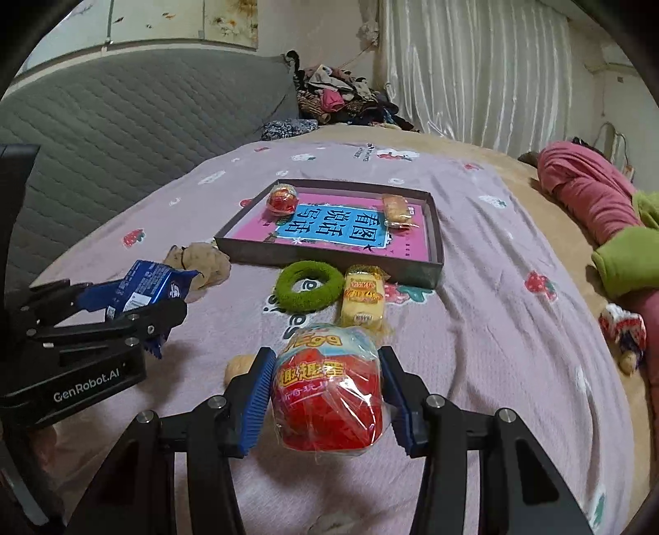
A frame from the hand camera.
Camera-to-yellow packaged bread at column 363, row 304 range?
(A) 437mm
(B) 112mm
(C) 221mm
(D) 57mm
C

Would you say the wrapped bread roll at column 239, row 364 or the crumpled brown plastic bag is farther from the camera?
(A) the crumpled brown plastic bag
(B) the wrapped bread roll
A

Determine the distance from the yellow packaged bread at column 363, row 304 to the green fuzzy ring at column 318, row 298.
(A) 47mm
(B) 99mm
A

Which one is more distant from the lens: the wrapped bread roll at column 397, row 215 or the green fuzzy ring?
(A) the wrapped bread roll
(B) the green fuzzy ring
A

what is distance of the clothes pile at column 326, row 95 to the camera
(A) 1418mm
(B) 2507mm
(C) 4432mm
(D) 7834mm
A

